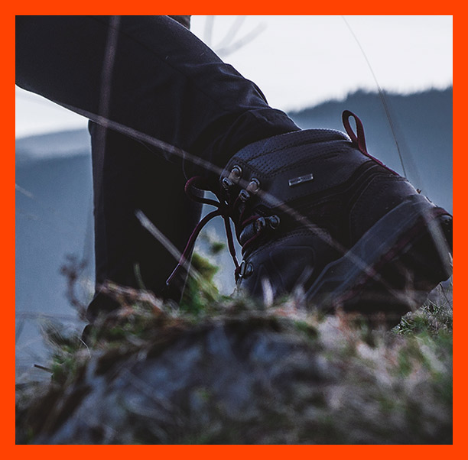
Do you know how wide the boot pull loop seen at (x=359, y=130) is? Give it in mm. Answer in JSON. Answer: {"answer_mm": 18}
What's your best estimate of how long the black hiking boot seen at (x=333, y=223) is? Give it in mm. Answer in JSON. Answer: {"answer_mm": 264}
How long is the boot pull loop seen at (x=359, y=130), as best you can tell? Give it in mm. Answer in JSON. Answer: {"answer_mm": 52}
